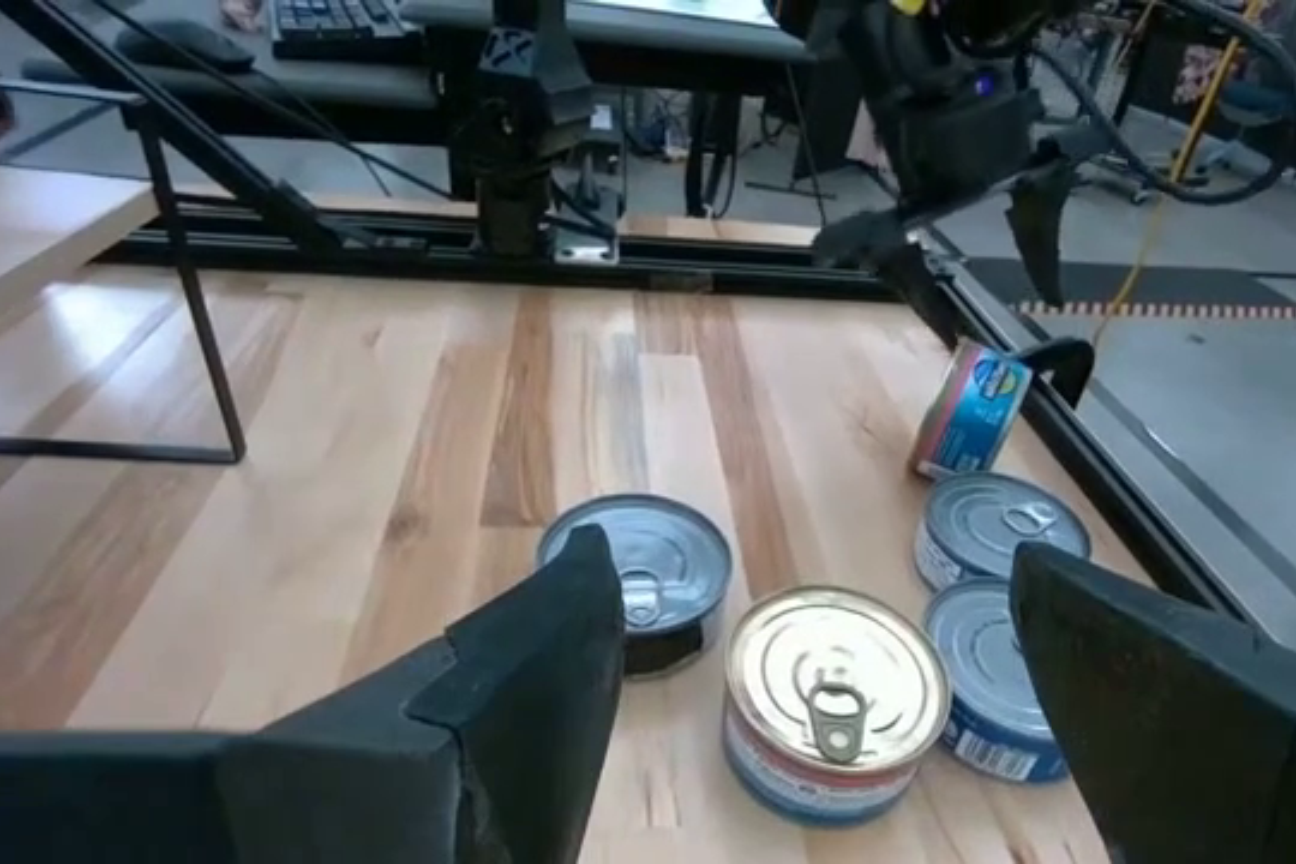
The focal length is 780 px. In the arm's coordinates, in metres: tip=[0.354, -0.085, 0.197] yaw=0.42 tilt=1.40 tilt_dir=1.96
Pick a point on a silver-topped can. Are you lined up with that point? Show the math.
Silver-topped can: pixel (673, 555)
Spot straight below the gripper: below the picture
Offset right in the picture ≈ -0.024 m
Offset up in the picture ≈ 0.189 m
Picture right, in the arm's axes = (cos(yaw), sin(yaw)) = (cos(0.42), sin(0.42)) = (0.913, 0.408)
Picture up, in the arm's axes = (-sin(yaw), cos(yaw)) = (-0.408, 0.913)
Move = offset right × picture right + offset up × picture up = -0.024 × (0.913, 0.408) + 0.189 × (-0.408, 0.913) = (-0.099, 0.163) m
Goal = tip + move = (0.354, -0.085) + (-0.099, 0.163) = (0.255, 0.078) m
Length of the move = √((-0.099)² + 0.163²) = 0.191 m
Lined up (within 0.02 m)? 0.191 ≥ 0.02, so no
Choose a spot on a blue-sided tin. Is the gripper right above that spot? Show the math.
Blue-sided tin: pixel (987, 382)
Spot straight below the gripper: below the picture
Offset right in the picture ≈ 0.135 m
Offset up in the picture ≈ 0.302 m
Picture right, in the arm's axes = (cos(yaw), sin(yaw)) = (cos(0.42), sin(0.42)) = (0.913, 0.408)
Picture up, in the arm's axes = (-sin(yaw), cos(yaw)) = (-0.408, 0.913)
Move = offset right × picture right + offset up × picture up = 0.135 × (0.913, 0.408) + 0.302 × (-0.408, 0.913) = (0.000, 0.331) m
Goal = tip + move = (0.354, -0.085) + (0.000, 0.331) = (0.354, 0.246) m
Length of the move = √(0.000² + 0.331²) = 0.331 m
Lined up (within 0.02 m)? 0.331 ≥ 0.02, so no
